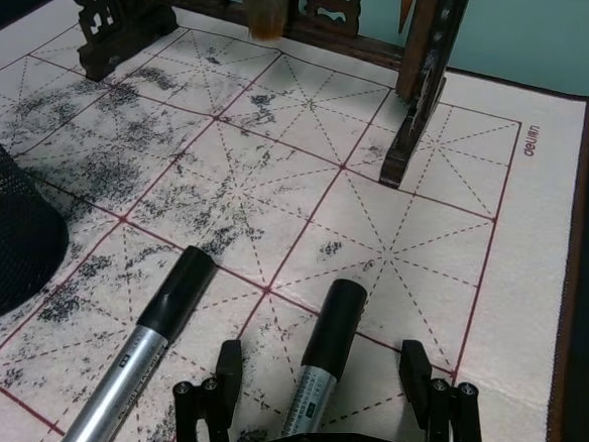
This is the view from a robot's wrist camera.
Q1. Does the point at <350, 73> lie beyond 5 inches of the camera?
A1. Yes

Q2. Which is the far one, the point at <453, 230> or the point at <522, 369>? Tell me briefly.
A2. Looks like the point at <453, 230>.

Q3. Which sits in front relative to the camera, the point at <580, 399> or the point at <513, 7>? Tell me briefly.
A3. The point at <580, 399>, I think.

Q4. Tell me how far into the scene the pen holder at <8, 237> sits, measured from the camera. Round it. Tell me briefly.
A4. 7 inches.

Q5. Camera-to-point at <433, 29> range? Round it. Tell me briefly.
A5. 8 inches or so.

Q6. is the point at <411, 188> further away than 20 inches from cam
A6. No

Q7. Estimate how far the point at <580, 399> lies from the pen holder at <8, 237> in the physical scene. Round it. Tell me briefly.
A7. About 11 inches apart.

